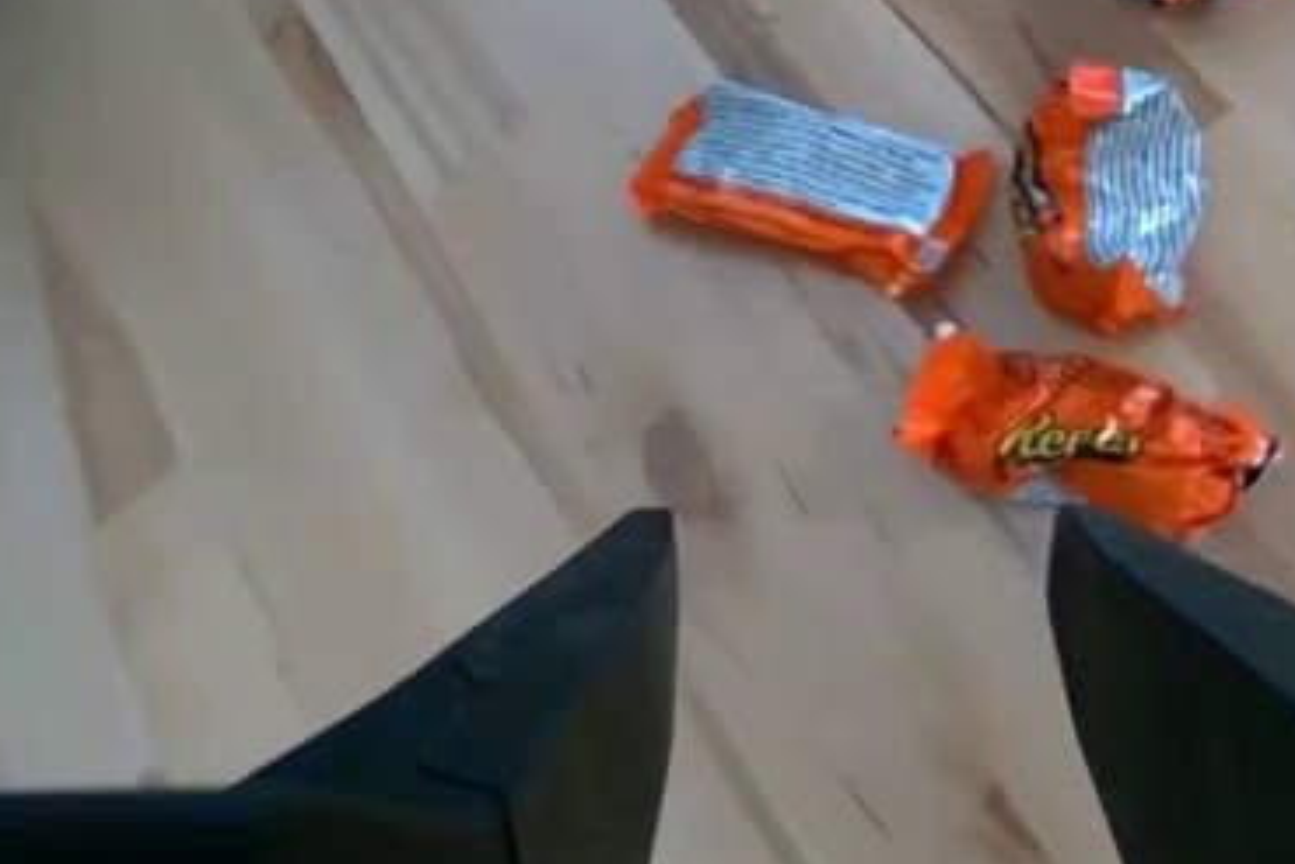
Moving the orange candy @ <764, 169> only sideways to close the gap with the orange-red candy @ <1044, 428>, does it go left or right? Right
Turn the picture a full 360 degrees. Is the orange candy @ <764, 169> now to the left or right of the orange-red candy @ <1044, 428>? Left
